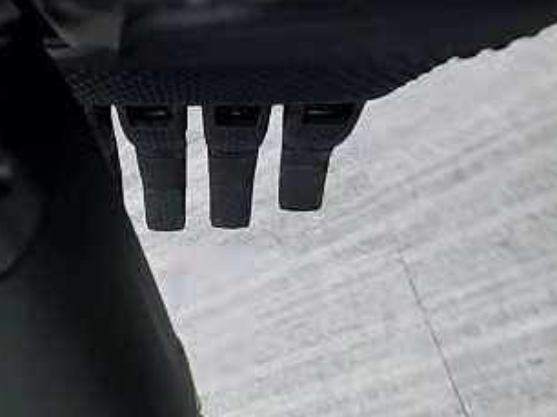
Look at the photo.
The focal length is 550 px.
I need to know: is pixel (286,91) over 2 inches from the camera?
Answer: yes
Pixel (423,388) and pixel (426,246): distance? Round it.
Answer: ~6 inches
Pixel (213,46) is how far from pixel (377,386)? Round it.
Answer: ~24 inches
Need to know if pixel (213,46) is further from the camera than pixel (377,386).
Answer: no
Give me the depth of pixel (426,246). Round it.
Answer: ~25 inches
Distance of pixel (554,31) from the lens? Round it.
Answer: ~25 inches
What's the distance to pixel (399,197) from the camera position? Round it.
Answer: ~26 inches
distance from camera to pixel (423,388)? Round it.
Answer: ~24 inches
